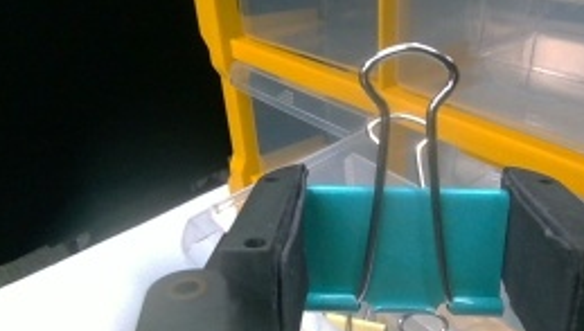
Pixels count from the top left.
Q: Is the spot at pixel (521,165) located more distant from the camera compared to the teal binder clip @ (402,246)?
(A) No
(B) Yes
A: B
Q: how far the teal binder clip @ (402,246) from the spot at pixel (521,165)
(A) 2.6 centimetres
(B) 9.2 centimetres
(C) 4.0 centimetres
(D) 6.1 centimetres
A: B
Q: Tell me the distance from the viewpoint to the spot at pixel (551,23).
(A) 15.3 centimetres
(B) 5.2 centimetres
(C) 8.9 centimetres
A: A
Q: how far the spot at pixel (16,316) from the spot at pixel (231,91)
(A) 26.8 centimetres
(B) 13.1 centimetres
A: A
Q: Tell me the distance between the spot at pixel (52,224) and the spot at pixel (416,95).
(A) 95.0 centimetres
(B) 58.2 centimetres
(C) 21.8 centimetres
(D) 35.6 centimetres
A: A
